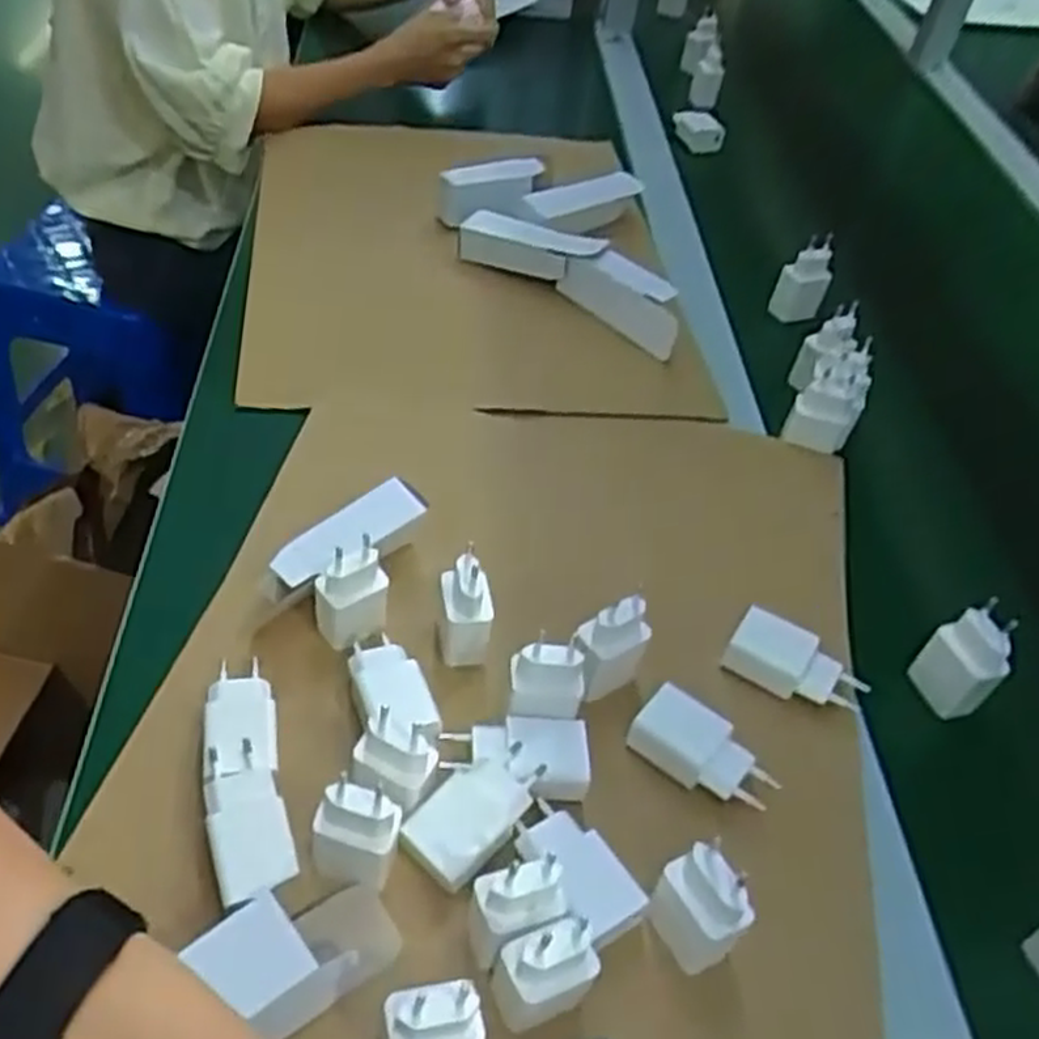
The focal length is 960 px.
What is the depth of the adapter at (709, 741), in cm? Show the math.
Opposite edges: (634, 717), (765, 808)
Real size ≈ 8.9 cm
Apparent size = √((765 - 634)² + (808 - 717)²) = 160 px
Distance from the camera = focal length · real size / apparent size = 960 · 8.9 / 160 = 53.4 cm
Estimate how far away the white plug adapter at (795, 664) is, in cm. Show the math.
Opposite edges: (728, 640), (858, 709)
Real size ≈ 8.8 cm
Apparent size = √((858 - 728)² + (709 - 640)²) = 147 px
Distance from the camera = focal length · real size / apparent size = 960 · 8.8 / 147 = 57.5 cm
